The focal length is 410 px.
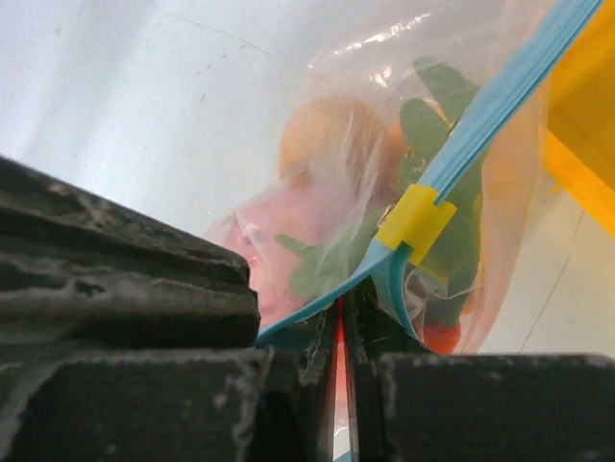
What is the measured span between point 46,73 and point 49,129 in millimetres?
58

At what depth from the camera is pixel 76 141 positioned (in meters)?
0.400

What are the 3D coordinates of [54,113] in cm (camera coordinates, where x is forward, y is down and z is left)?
(41.3, -11.2, 24.1)

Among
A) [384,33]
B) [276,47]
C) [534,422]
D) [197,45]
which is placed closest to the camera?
[534,422]

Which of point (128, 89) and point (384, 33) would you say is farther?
point (128, 89)

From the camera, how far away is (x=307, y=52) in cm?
33.3

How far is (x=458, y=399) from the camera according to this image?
0.032 m

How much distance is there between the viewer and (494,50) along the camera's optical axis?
0.283 meters

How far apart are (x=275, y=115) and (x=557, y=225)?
0.735 ft

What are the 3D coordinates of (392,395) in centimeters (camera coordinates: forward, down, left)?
(3.4, 1.4, -0.7)

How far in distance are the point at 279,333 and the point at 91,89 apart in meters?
0.398

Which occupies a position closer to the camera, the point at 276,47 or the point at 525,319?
the point at 525,319

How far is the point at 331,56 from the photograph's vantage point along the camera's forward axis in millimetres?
325

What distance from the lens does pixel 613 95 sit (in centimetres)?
25.6

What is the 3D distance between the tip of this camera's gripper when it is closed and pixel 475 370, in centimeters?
11.6

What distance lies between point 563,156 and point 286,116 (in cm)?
20.3

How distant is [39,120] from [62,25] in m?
0.097

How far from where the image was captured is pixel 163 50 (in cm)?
38.0

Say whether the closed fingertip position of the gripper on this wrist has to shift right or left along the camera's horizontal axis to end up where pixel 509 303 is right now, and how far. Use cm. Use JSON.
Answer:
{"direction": "right", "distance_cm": 12.2}

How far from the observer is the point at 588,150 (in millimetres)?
257

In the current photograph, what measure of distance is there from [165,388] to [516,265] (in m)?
0.276

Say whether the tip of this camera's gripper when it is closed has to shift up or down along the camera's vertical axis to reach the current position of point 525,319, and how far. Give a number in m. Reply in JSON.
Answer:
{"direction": "down", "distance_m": 0.040}

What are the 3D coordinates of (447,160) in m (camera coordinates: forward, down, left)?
(0.084, -0.015, -0.029)

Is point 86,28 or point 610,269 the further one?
point 86,28

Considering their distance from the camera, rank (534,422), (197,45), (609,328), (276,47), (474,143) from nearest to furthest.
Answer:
1. (534,422)
2. (474,143)
3. (609,328)
4. (276,47)
5. (197,45)

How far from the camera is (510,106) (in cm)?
8.3

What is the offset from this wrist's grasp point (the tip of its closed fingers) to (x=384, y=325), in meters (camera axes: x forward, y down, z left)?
(-0.058, 0.003, -0.005)
